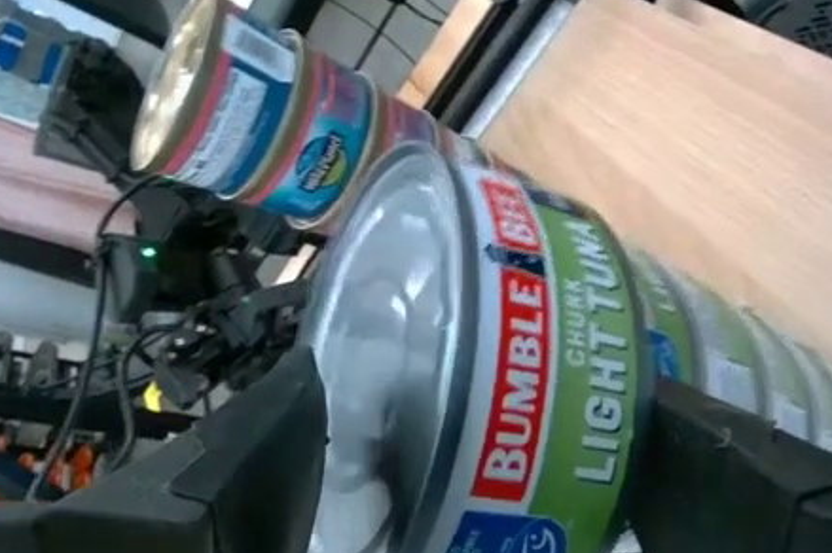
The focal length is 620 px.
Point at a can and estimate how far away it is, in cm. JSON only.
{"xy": [217, 108], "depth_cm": 24.4}
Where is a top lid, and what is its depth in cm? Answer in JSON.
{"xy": [158, 116], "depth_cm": 26.7}
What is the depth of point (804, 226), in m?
0.244
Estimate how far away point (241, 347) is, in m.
0.480
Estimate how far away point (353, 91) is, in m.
0.283
